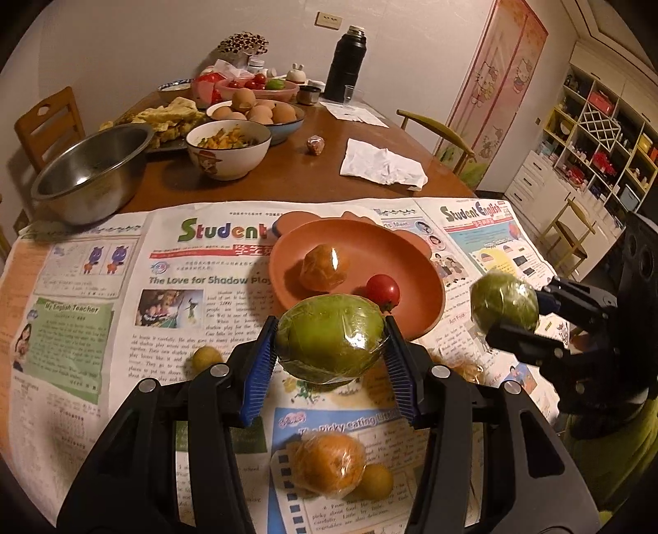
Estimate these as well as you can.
quick depth q: does the white napkin near x=380, y=165 need to go farther from the cam or closer to the cam to get to the orange plate near x=375, y=249?
closer

Express, in the camera's frame, the shift needed to bring the white napkin near x=380, y=165 to the location of the light green plastic-wrapped fruit near x=330, y=338: left/right, up/down, forward/back. A rough figure will do.
left by 93 mm, down by 202 mm, back by 331 mm

Assess: is the light green plastic-wrapped fruit near x=330, y=338 too wide for a finger spread of 70 mm?
no

To drag the orange plate near x=375, y=249 across to the white napkin near x=380, y=165, does it go up or down in the image?
up

